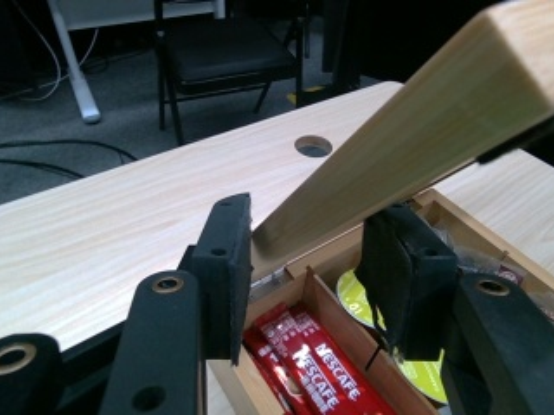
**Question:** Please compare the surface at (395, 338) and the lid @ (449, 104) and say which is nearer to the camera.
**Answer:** the lid @ (449, 104)

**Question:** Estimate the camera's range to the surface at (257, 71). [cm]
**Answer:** 114.7 centimetres

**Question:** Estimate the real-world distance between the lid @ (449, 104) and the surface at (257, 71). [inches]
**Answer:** 46.2 inches

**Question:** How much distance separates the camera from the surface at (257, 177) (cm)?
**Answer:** 44.4 centimetres

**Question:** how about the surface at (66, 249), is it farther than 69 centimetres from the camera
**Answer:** no

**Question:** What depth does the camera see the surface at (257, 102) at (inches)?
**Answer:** 70.3 inches

